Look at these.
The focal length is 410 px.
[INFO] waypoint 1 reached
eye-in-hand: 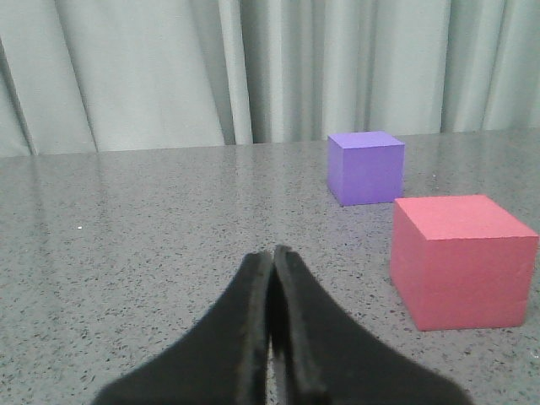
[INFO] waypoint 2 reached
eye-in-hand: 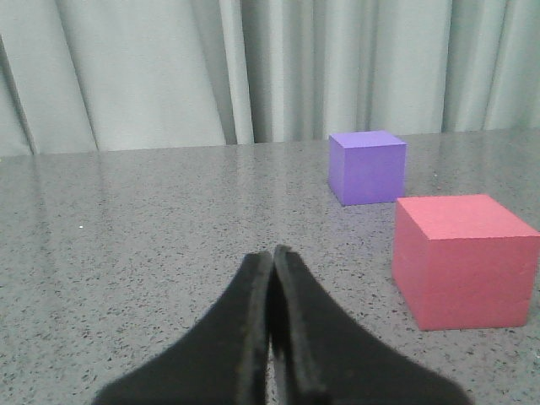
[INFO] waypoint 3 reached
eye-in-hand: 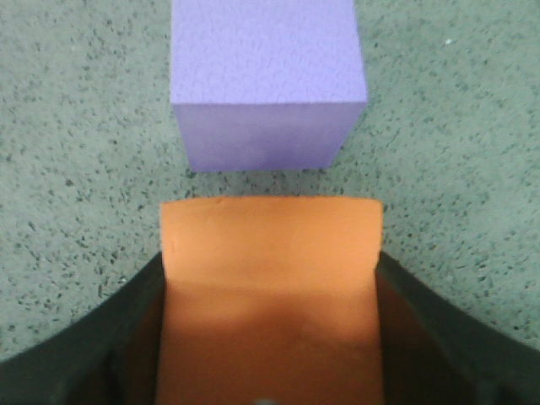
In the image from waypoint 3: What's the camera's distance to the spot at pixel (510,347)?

7.2 cm or so.

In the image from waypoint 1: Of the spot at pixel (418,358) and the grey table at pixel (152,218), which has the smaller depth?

The spot at pixel (418,358) is closest.

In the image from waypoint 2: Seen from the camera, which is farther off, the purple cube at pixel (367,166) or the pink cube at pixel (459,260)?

It's the purple cube.

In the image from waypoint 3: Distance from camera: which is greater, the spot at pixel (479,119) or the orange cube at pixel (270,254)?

Probably the spot at pixel (479,119).

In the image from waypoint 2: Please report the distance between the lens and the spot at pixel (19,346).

About 24.1 cm.

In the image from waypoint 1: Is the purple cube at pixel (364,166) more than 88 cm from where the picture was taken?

no

